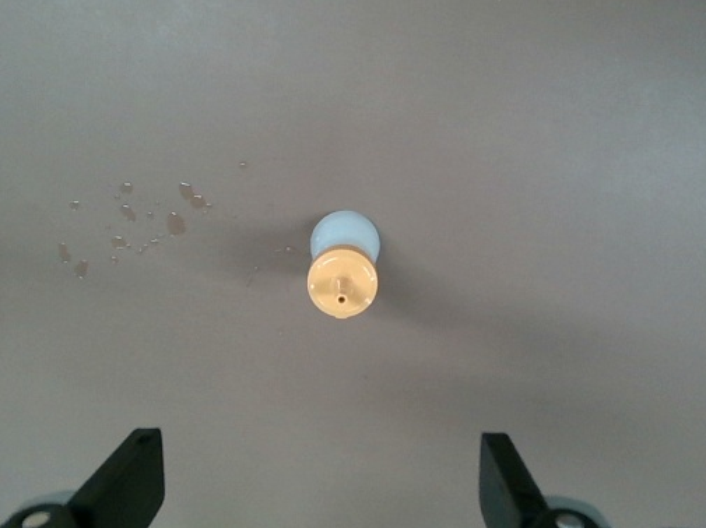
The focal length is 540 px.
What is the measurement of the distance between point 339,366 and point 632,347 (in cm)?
32.2

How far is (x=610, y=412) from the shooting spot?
60.4 centimetres

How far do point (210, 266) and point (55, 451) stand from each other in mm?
282

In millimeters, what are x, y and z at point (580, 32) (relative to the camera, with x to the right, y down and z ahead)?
(223, -227, 516)

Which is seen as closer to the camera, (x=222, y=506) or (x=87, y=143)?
(x=87, y=143)

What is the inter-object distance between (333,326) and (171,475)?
256mm

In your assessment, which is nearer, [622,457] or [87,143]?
[87,143]

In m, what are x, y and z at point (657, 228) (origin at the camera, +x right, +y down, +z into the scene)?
(0.320, -0.038, 0.558)

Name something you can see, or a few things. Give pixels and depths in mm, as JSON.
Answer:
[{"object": "bottle", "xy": [341, 267], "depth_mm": 403}]

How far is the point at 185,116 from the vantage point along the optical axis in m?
0.533

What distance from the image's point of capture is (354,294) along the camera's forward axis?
407 mm

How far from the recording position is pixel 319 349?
587 millimetres

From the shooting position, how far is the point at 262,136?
53.7 cm

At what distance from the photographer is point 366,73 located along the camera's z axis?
524mm

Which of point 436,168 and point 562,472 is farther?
point 562,472

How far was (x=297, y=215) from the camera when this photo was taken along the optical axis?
1.821 ft

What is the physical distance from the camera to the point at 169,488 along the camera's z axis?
62.3 cm

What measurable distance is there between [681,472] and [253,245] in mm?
551
